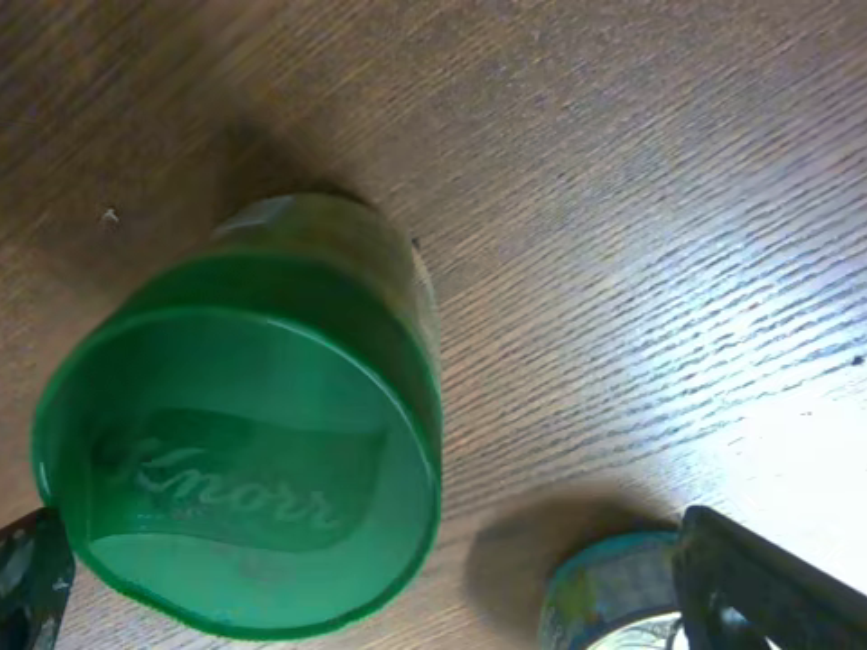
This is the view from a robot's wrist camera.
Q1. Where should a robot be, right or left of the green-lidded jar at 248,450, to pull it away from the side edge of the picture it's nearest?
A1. right

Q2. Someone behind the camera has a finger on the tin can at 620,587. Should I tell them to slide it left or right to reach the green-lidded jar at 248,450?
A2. left

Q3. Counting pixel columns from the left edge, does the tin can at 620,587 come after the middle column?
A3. yes

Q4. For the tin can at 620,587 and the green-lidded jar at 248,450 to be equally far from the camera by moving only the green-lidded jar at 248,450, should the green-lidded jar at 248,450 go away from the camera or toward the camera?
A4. away from the camera

